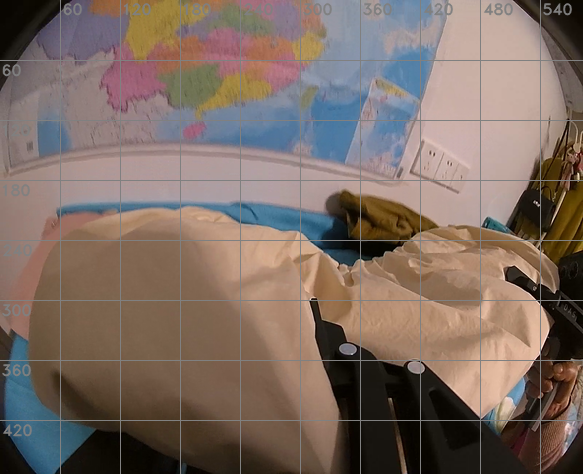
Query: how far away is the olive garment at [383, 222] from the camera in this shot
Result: Maybe 37.2cm.
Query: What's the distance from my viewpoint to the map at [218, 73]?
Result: The camera is 23.1cm from the map at [218, 73].
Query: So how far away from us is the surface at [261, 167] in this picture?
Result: Close to 35.3cm.
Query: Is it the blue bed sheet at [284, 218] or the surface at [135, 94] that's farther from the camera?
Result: The blue bed sheet at [284, 218] is more distant.
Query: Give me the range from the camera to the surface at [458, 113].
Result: 34.3cm or so.
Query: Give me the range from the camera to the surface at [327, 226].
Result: Estimated at 44.1cm.
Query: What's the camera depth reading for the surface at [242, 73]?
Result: 24.1cm, roughly.
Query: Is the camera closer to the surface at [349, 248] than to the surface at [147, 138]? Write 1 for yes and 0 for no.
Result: 0
